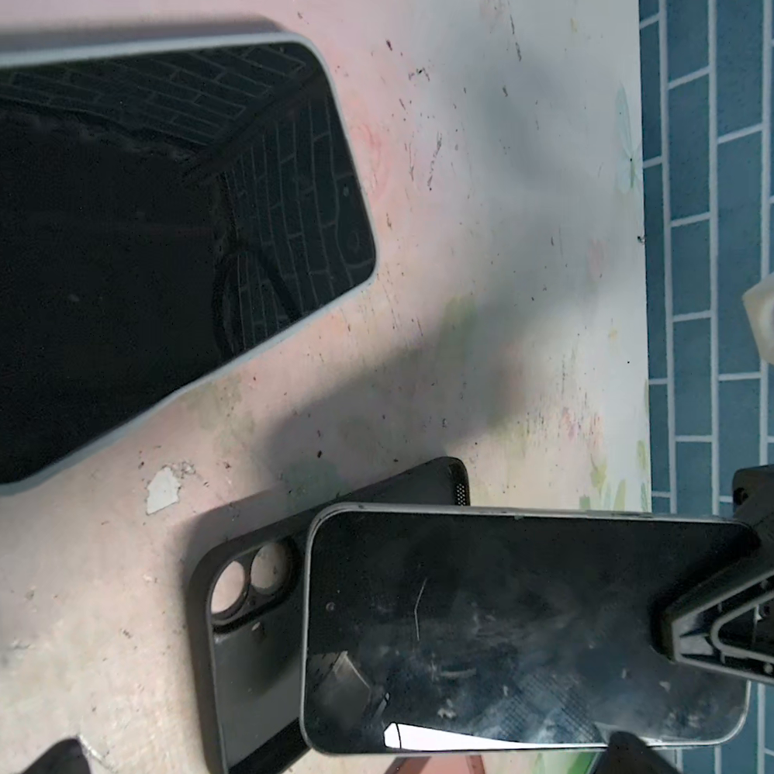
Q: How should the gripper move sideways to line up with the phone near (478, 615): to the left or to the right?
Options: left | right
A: right
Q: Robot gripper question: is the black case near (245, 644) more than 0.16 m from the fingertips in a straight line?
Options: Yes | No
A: No
